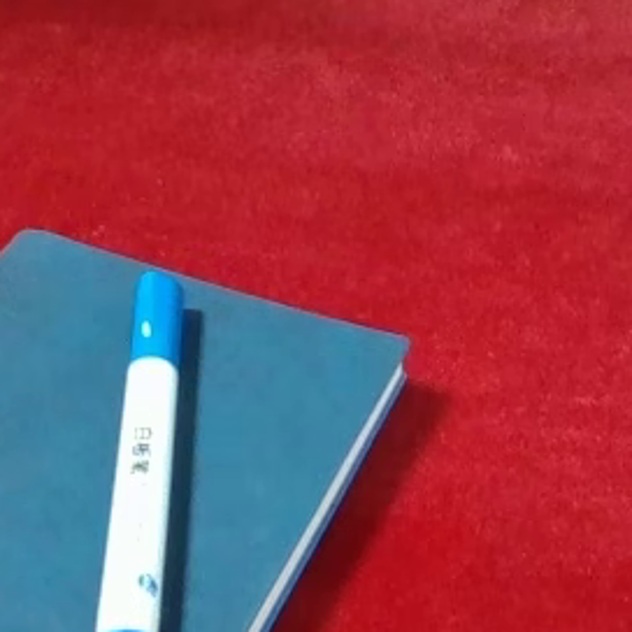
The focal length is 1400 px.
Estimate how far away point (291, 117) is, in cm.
56.7
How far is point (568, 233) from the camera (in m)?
0.519
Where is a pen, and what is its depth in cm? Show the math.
Pixel: (126, 626)
Edge pixels: (116, 471), (171, 477)
Apparent size = √((171 - 116)² + (477 - 471)²) = 55 px
Real size ≈ 1.6 cm
Distance from the camera = focal length · real size / apparent size = 1400 · 1.6 / 55 = 40.7 cm
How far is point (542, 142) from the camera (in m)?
0.552
